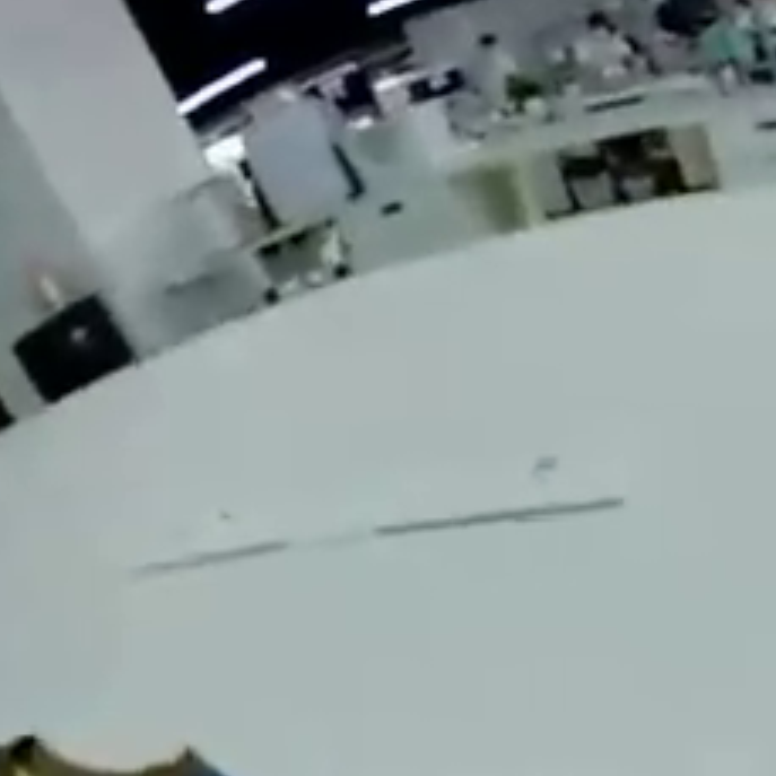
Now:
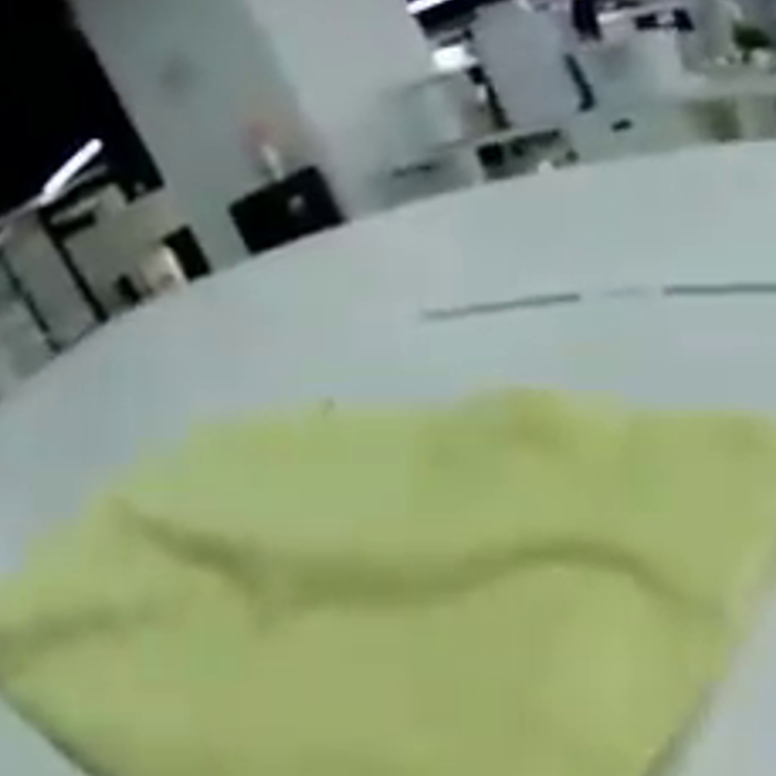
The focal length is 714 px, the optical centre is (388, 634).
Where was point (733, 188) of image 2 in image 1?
[484, 318]
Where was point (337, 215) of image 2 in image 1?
[120, 344]
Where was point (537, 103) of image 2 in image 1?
[306, 198]
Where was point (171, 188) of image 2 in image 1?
out of view
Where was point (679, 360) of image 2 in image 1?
[381, 679]
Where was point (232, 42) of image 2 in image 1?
[5, 170]
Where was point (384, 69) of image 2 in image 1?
[157, 180]
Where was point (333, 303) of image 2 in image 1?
[71, 523]
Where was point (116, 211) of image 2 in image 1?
out of view
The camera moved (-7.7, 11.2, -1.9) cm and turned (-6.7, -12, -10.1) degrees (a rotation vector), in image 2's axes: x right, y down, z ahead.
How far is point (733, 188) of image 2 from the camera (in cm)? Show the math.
In image 1: (484, 318)
Lens distortion: too large to triangulate
Estimated depth ≈ 49.7 cm
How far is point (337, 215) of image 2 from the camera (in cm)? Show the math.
In image 1: (120, 344)
Lens distortion: too large to triangulate
Estimated depth ≈ 242.2 cm
